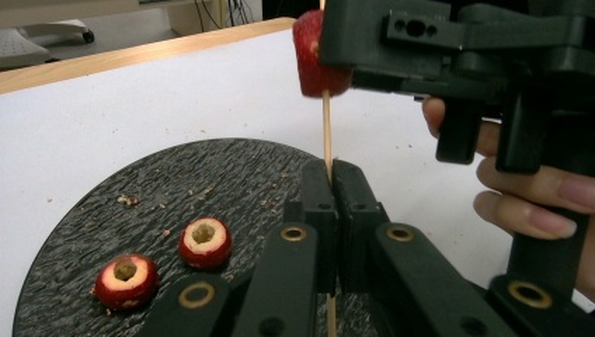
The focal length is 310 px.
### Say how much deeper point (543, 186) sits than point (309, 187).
around 2.6 centimeters

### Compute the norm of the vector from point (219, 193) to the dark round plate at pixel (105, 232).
around 7.6 centimeters

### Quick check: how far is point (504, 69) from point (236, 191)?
around 18.4 centimeters

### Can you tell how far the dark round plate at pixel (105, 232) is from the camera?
around 19.0 centimeters

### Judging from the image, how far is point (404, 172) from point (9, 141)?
around 35.0 centimeters

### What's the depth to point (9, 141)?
around 25.9 centimeters

